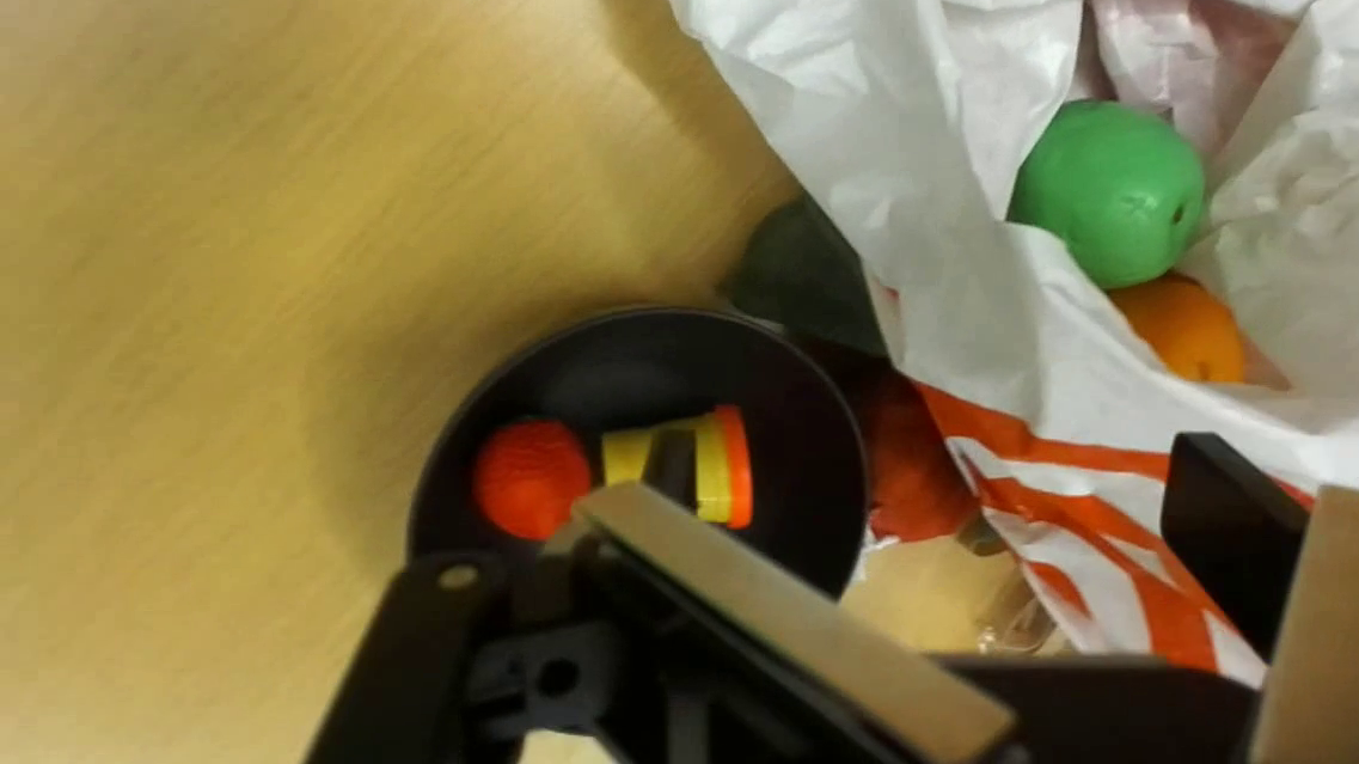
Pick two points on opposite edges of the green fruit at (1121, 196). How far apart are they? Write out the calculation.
Real size ~ 7.6 cm
Endpoints: (1040, 139), (1187, 243)
Size in the image = sqrt((1187 - 1040)**2 + (243 - 139)**2) = 180 px
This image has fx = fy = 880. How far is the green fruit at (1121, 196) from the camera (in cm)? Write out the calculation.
Depth = focal length * real size / size in the image = 880 * 7.6 / 180 = 37.2 cm
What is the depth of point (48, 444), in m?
0.304
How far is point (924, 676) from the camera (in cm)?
8.1
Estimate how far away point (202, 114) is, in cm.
29.2
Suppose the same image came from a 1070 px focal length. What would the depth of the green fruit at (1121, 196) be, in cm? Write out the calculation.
Depth = focal length * real size / size in the image = 1070 * 7.6 / 180 = 45.2 cm
